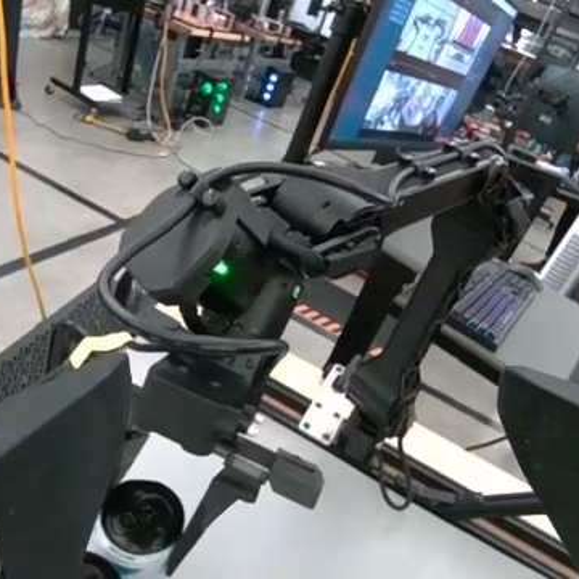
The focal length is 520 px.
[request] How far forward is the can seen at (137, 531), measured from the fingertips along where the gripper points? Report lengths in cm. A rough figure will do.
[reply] 16 centimeters along the approach axis.
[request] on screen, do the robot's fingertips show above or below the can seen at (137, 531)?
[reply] In the camera image, the robot's fingertips are above the can seen at (137, 531).
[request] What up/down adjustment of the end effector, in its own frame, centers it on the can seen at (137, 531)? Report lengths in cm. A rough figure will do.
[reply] Move the gripper 20 centimeters down.
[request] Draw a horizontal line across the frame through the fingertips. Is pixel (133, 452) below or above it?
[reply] In the frame, pixel (133, 452) is below the fingertips.
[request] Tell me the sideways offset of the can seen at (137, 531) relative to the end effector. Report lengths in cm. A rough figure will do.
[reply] Looks like 9 centimeters to the left.
